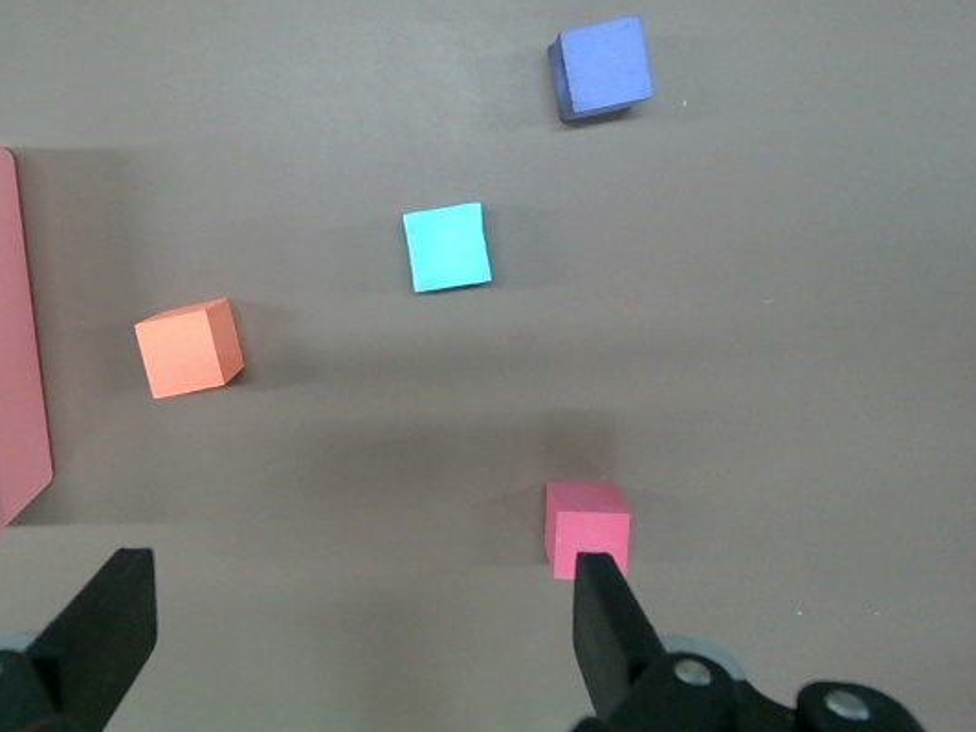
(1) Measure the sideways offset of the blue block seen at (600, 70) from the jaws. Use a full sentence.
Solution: The horizontal offset in the image from the tool tip to the blue block seen at (600, 70) is 14.5 cm to the right.
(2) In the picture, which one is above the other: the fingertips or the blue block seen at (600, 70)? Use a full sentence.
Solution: The blue block seen at (600, 70) appears above the fingertips in the picture.
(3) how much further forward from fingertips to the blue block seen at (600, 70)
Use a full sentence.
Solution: In the gripper's forward direction, the gap from the tips to the blue block seen at (600, 70) measures 36.6 cm.
